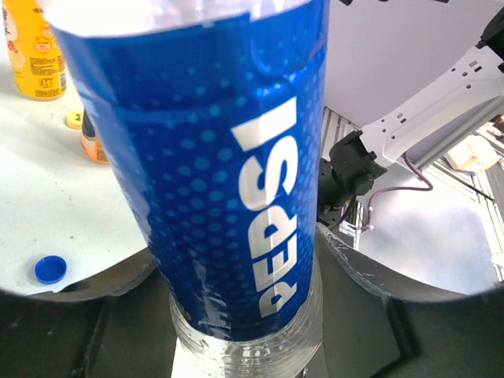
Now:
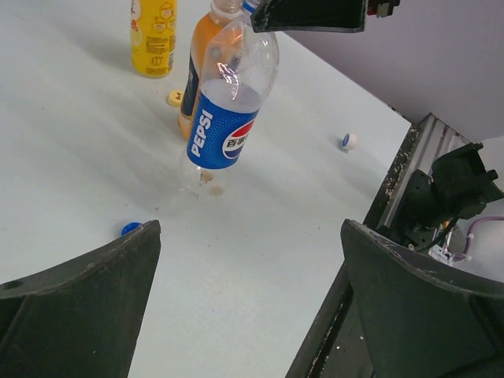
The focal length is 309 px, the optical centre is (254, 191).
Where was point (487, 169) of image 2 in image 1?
[368, 151]
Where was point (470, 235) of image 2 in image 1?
[370, 208]
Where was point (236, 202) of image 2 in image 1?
hidden
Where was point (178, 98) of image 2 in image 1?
[78, 119]
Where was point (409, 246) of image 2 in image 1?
[322, 227]
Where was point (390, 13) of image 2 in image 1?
moved
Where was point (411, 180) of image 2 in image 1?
[319, 168]
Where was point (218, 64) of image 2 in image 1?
moved
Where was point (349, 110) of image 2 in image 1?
hidden
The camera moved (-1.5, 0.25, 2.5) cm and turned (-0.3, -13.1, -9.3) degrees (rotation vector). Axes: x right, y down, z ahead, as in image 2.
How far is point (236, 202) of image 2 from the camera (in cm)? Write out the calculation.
Same point in image 1: hidden, so can't triangulate
Depth by eye ~ 44.2 cm
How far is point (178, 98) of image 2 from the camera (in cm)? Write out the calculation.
Same point in image 1: (78, 119)
Lens distortion: small
Without the rotation = (78, 119) rotated by (0.3, 13.1, 9.3) degrees = (174, 104)
Shift in y = 104 - 98 = 6 px, too small to triangulate
Depth by eye ~ 49.5 cm
